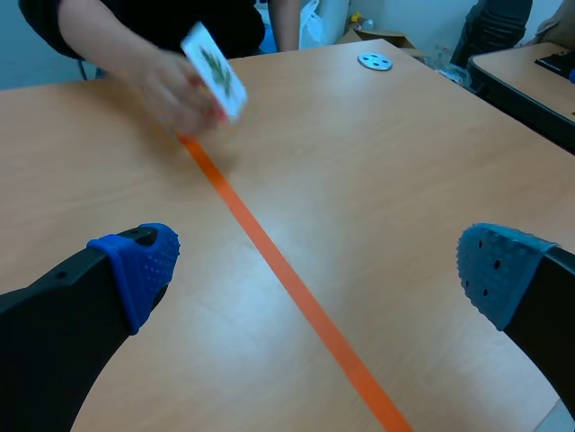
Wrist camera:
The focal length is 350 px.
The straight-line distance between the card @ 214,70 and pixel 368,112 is eleven inches.
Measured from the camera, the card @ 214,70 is fifteen inches away.
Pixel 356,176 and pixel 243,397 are twelve inches apart.
